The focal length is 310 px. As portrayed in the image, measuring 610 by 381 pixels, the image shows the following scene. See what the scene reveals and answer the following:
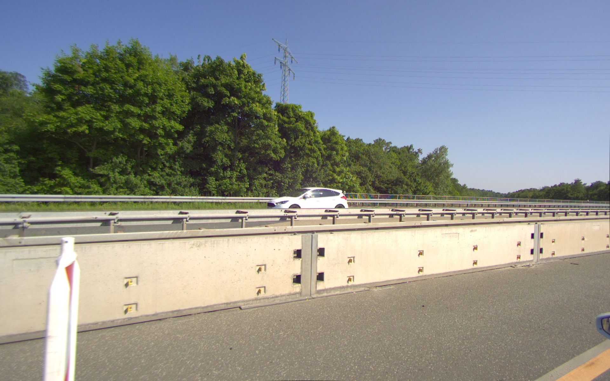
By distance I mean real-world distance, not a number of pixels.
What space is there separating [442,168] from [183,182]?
56.7 m

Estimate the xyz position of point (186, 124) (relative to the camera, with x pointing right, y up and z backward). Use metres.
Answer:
(-9.05, 4.87, -23.32)

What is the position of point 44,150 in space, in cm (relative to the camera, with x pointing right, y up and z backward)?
(-1583, 244, -1883)

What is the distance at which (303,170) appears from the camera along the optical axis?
27.9 m

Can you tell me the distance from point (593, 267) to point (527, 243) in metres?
1.25

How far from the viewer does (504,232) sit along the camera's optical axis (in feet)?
21.8

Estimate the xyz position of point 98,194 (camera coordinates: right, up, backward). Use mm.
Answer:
(-10932, -62, -16420)

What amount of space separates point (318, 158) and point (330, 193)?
12.3m

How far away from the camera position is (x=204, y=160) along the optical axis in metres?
22.5

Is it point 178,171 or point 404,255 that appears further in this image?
point 178,171

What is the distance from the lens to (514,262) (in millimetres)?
6827

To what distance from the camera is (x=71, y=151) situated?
18.1 metres

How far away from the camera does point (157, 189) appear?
2096 centimetres

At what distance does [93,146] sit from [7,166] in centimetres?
421

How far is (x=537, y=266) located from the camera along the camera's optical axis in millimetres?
6603

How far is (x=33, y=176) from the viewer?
18846 millimetres

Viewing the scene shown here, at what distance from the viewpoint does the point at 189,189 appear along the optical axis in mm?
21888

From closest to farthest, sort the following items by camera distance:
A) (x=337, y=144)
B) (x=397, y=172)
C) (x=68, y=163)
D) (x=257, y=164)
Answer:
(x=68, y=163)
(x=257, y=164)
(x=337, y=144)
(x=397, y=172)

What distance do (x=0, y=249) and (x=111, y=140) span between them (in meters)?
17.4

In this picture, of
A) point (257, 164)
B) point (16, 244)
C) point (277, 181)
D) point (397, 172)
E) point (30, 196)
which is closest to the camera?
point (16, 244)

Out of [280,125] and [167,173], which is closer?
[167,173]

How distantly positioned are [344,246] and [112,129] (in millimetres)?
17268

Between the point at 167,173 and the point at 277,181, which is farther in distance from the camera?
the point at 277,181
